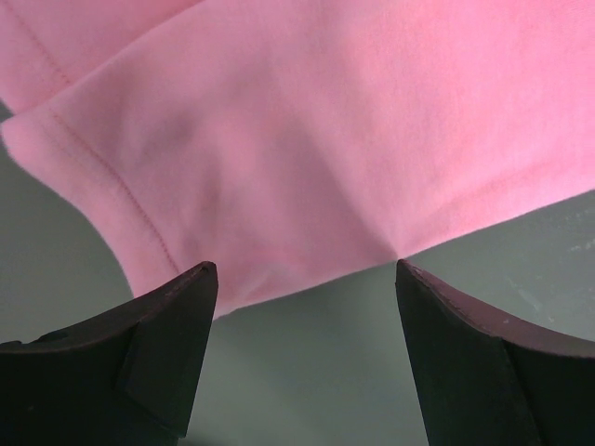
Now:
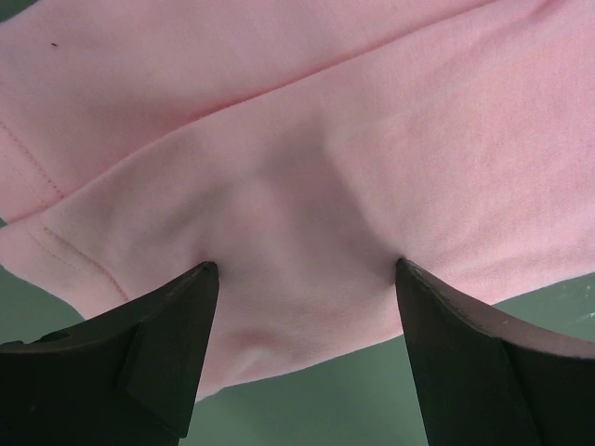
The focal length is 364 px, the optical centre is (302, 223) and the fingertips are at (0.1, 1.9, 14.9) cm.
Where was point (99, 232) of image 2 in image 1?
[109, 126]
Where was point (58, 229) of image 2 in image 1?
[67, 117]
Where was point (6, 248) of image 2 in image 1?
[15, 138]
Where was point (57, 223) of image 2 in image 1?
[66, 111]
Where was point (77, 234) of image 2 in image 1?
[87, 127]
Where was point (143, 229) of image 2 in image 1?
[154, 127]
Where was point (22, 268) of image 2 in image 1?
[32, 163]
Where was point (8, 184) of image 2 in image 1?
[17, 71]
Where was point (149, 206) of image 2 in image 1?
[159, 100]
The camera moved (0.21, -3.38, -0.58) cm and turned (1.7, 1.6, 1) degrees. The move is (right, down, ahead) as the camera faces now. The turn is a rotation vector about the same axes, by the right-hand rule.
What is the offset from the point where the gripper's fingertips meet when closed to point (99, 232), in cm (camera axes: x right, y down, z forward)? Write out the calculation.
In image 1: (109, 126)
Lens distortion: small
With the camera's turn undone = (109, 126) rotated by (-1.7, -1.6, -1) degrees = (96, 140)
Parallax in y = 140 - 232 = -92 px
Pixels from centre = 140 - 223 = -83 px
Depth = (focal length * move down - pixels from centre * move ahead) / parallax = (364 * (-3.38) - (-83) * (-0.58)) / (-92) = (-1230.32 - 48.14) / (-92) = -1278.46 / (-92) = 13.9 cm
Right of the camera = (x - centre x) * depth / focal length = (99 - 302) * 13.9 / 364 = -7.8 cm
Down from the camera = (y - centre y) * depth / focal length = (232 - 223) * 13.9 / 364 = 0.3 cm
Offset = (right, down, depth) - fingertips = (-7.8, 0.3, 13.9) - (0.1, 1.9, 14.9) = (-7.9, -1.6, -1.0) cm
Is that point where the fingertips would close? no
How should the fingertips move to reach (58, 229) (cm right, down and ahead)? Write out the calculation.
In image 1: (67, 117)
Lens distortion: small
With the camera's turn undone = (67, 117) rotated by (-1.7, -1.6, -1) degrees = (53, 131)
Parallax in y = 131 - 229 = -98 px
Pixels from centre = 131 - 223 = -92 px
Depth = (focal length * move down - pixels from centre * move ahead) / parallax = (364 * (-3.38) - (-92) * (-0.58)) / (-98) = (-1230.32 - 53.36) / (-98) = -1283.68 / (-98) = 13.1 cm
Right of the camera = (x - centre x) * depth / focal length = (58 - 302) * 13.1 / 364 = -8.8 cm
Down from the camera = (y - centre y) * depth / focal length = (229 - 223) * 13.1 / 364 = 0.2 cm
Offset = (right, down, depth) - fingertips = (-8.8, 0.2, 13.1) - (0.1, 1.9, 14.9) = (-8.9, -1.7, -1.8) cm
Is that point where the fingertips would close? no
